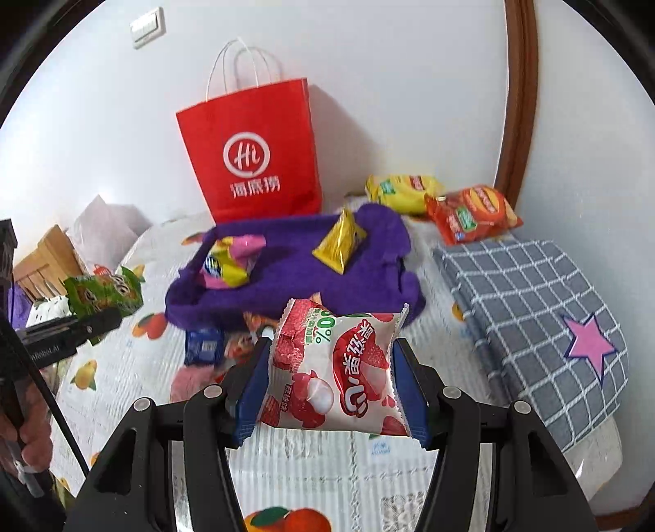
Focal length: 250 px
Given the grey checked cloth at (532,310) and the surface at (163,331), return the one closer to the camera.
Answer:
The grey checked cloth at (532,310).
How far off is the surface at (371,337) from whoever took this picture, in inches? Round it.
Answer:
4 in.
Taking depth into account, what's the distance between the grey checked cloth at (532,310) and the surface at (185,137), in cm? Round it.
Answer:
59 cm.
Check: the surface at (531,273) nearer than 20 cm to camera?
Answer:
No.
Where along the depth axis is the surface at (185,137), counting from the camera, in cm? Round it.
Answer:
33 cm.
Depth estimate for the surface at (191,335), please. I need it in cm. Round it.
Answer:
29 cm.
